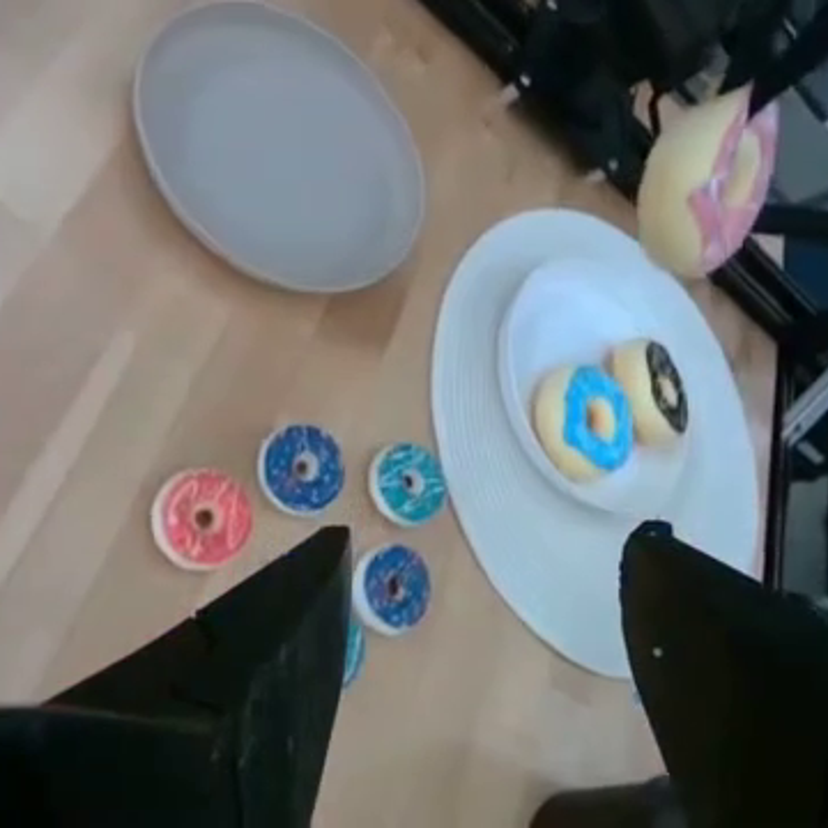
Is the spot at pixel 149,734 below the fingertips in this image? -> Yes.
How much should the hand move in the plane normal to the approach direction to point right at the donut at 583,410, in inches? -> Right by 4.0 inches, then down by 4.4 inches.
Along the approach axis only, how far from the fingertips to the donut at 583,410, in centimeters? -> 38.8 centimeters.
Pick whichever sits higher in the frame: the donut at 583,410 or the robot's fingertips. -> The donut at 583,410.
